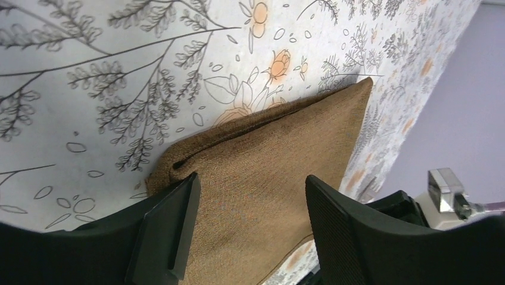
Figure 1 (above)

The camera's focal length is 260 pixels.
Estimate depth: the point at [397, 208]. around 33.7 cm
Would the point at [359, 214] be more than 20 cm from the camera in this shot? no
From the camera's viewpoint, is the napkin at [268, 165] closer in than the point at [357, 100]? yes
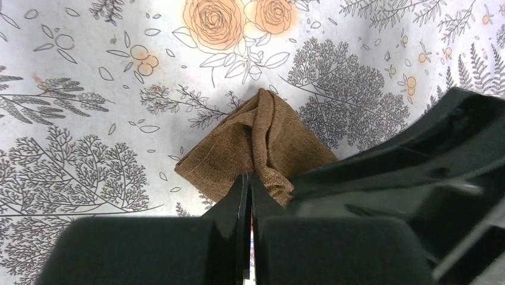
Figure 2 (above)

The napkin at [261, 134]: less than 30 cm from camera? yes
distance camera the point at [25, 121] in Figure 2 around 13.6 cm
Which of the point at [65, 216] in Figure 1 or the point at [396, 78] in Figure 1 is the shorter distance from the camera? the point at [65, 216] in Figure 1
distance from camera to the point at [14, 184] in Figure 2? around 13.9 cm
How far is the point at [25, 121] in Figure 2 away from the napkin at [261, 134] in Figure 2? around 12.9 cm
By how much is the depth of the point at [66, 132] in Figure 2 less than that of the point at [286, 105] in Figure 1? 4.9 cm
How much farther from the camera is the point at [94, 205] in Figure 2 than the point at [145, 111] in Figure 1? 4.2 cm
